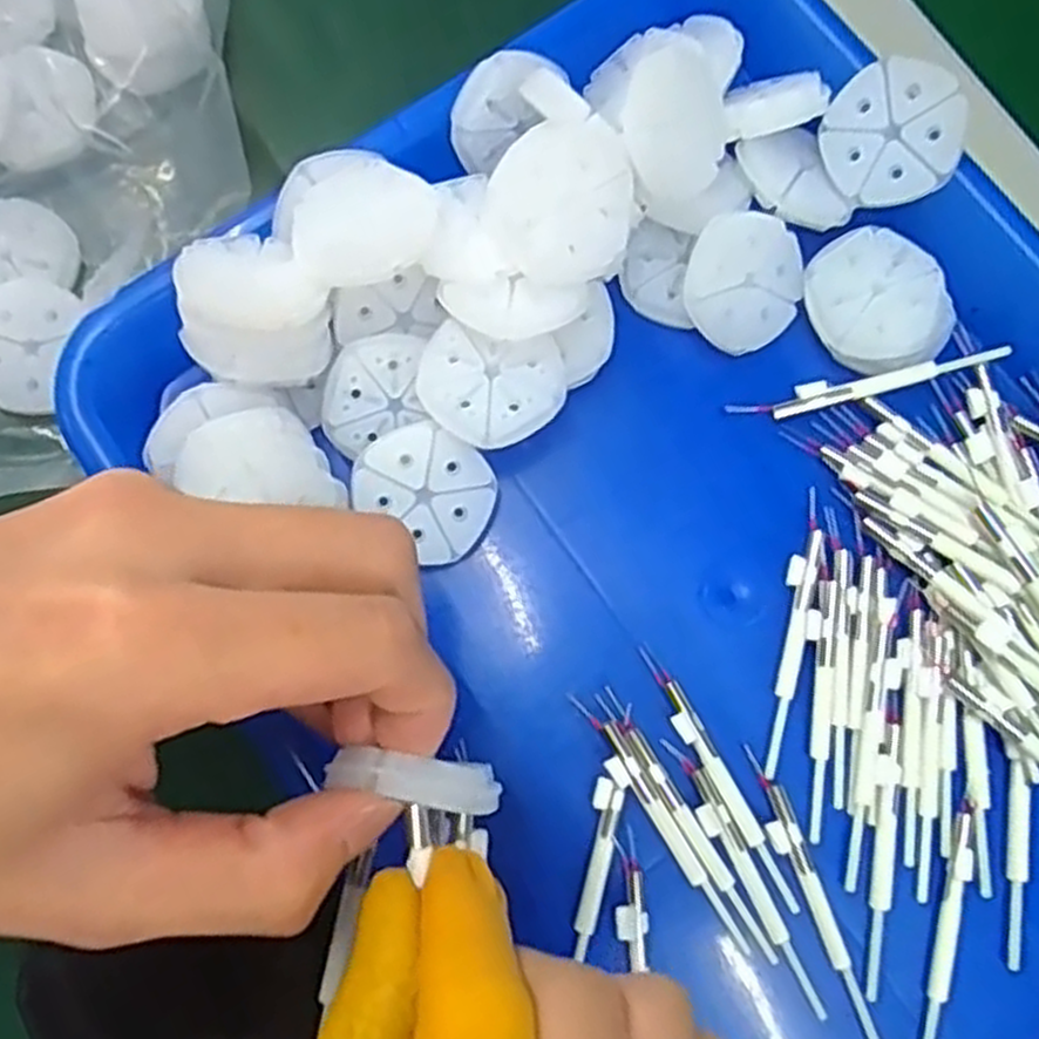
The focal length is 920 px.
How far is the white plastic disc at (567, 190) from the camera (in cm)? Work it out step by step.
Edge pixels: (557, 120), (557, 286)
Actual size ≈ 4.2 cm
Size in the image = 286 − 120 = 166 px
Distance = focal length × actual size ÷ size in the image = 920 × 4.2 ÷ 166 = 23.3 cm
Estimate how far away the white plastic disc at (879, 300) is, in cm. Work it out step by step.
Edge pixels: (803, 300), (953, 301)
Actual size ≈ 4.3 cm
Size in the image = √((953 − 803)² + (301 − 300)²) = 150 px
Distance = focal length × actual size ÷ size in the image = 920 × 4.3 ÷ 150 = 26.4 cm
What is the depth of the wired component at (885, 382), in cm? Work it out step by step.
Edge pixels: (727, 413), (1012, 351)
Actual size ≈ 8.4 cm
Size in the image = √((1012 − 727)² + (413 − 351)²) = 292 px
Distance = focal length × actual size ÷ size in the image = 920 × 8.4 ÷ 292 = 26.5 cm
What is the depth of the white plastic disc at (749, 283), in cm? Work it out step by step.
Edge pixels: (742, 211), (742, 355)
Actual size ≈ 4.1 cm
Size in the image = 355 − 211 = 144 px
Distance = focal length × actual size ÷ size in the image = 920 × 4.1 ÷ 144 = 26.2 cm
